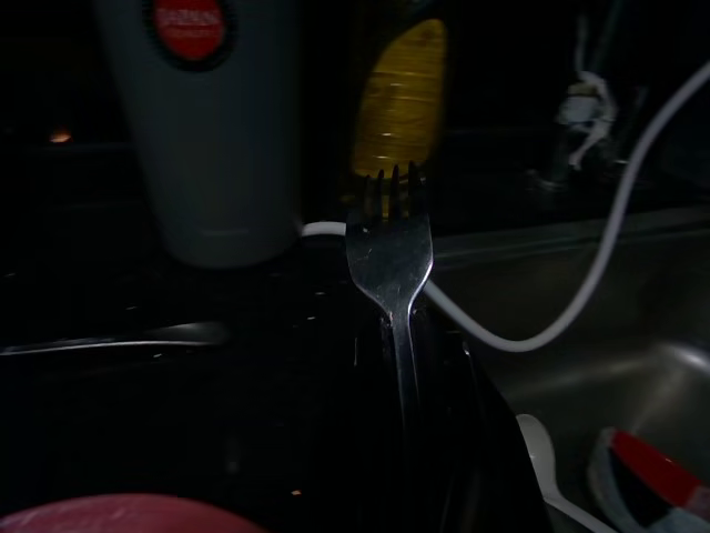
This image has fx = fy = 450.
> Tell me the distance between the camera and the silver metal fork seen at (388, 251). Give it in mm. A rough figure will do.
Close to 111 mm.
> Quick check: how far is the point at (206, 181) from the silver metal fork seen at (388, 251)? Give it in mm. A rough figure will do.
Just about 193 mm.
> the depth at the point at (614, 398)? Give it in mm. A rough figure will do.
Close to 513 mm.
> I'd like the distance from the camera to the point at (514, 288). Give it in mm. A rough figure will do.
442 mm from the camera.
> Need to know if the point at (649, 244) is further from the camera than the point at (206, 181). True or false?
true
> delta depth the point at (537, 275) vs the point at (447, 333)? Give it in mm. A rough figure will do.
Close to 357 mm.
